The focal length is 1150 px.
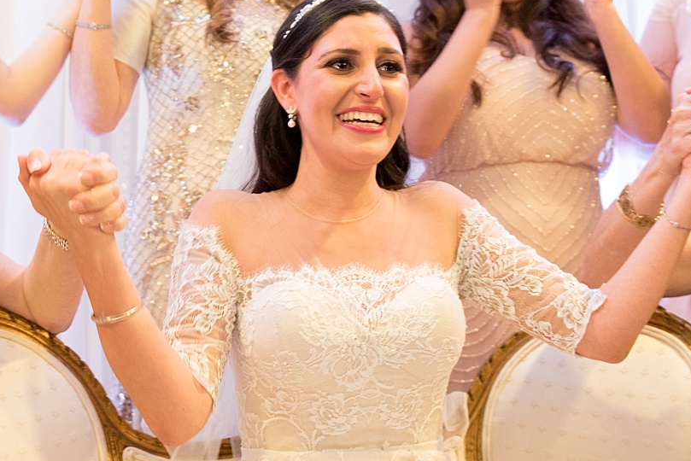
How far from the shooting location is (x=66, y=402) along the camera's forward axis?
2037mm

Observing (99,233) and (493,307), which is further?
(493,307)

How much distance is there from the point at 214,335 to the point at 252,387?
118 mm

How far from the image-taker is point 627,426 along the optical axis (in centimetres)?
224

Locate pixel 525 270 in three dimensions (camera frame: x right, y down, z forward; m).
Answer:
(0.32, 0.07, 2.08)

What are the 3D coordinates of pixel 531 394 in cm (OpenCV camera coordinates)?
(37, 33, 230)

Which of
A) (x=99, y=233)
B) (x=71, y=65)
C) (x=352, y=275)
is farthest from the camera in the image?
(x=71, y=65)

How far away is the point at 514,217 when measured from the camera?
2.69m

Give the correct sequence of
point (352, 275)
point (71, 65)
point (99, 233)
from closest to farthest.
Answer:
1. point (99, 233)
2. point (352, 275)
3. point (71, 65)

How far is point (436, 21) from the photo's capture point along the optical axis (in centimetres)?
291

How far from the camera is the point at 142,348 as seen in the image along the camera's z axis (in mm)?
1721

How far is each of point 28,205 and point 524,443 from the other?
5.00 ft

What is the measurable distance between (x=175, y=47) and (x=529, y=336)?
104cm

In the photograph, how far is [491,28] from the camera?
2649 millimetres

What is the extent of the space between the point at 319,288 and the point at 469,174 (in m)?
0.91

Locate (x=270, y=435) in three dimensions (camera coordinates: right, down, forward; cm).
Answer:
(-13, 35, 195)

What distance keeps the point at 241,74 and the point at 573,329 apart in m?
1.00

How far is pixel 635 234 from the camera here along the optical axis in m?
2.22

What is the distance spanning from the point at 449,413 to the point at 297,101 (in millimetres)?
670

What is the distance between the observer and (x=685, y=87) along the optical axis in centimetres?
290

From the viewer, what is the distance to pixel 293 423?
194 centimetres

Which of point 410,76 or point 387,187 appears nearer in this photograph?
point 387,187
